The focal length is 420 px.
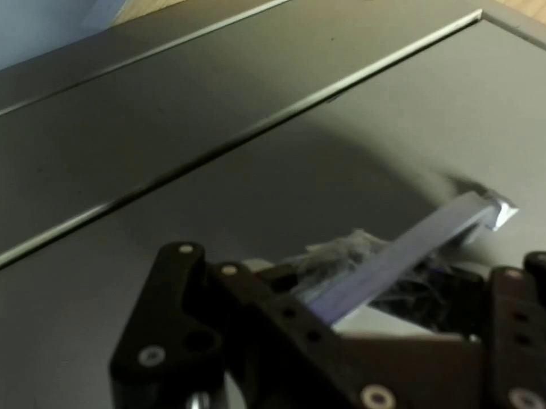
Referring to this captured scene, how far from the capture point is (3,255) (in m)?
0.169

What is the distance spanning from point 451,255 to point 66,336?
15.1 centimetres

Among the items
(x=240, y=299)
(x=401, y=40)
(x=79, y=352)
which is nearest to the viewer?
(x=240, y=299)

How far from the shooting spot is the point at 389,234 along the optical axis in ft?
0.575

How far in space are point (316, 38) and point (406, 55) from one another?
0.053 metres

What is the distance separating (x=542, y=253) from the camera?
126mm

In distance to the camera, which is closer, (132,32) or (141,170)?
(141,170)

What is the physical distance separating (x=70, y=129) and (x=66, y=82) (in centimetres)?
3.8

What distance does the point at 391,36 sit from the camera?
0.817ft

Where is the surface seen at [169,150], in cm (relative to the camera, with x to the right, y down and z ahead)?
(-5.0, -2.6, 20.1)

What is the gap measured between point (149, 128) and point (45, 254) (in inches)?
3.06

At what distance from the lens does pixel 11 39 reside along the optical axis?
24.2cm

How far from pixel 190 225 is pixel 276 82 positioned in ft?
0.319

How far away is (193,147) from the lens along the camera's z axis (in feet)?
0.664

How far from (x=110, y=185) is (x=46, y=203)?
29 millimetres

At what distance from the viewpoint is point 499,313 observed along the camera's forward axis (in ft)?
0.309

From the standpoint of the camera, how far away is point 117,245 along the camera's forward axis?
0.174m

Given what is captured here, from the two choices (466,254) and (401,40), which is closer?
(466,254)

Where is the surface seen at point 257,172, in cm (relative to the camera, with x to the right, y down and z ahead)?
(-0.7, -1.5, 19.5)

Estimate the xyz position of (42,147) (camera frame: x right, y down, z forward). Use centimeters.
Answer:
(-11.3, -2.8, 20.4)

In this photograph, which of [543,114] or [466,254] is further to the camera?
[543,114]

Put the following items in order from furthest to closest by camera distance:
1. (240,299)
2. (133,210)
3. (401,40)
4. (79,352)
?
(401,40) > (133,210) > (79,352) > (240,299)

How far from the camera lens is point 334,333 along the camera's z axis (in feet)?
0.279
